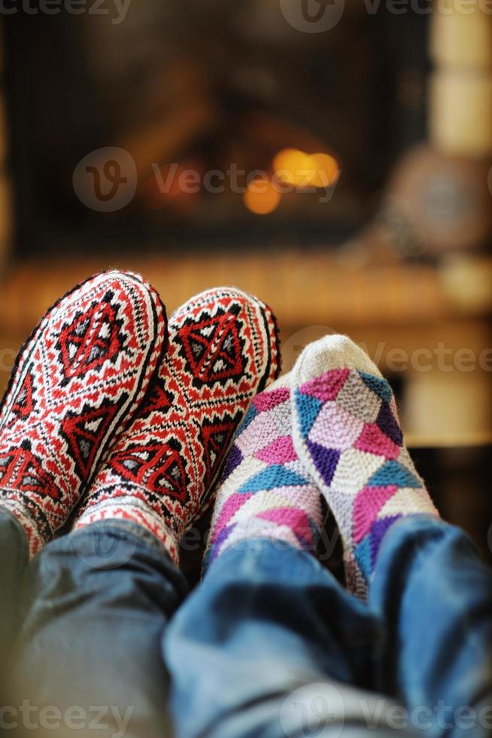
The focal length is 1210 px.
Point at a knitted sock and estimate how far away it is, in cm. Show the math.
Pixel: (188, 416)
Opposite edges: (134, 520), (251, 297)
Apparent size = √((251 - 134)² + (520 - 297)²) = 252 px
True size ≈ 21.0 cm
Depth = focal length · true size / apparent size = 1210 · 21.0 / 252 = 100.8 cm
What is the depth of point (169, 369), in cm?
102.3
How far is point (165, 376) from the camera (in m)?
1.02
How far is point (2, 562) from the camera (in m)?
0.79
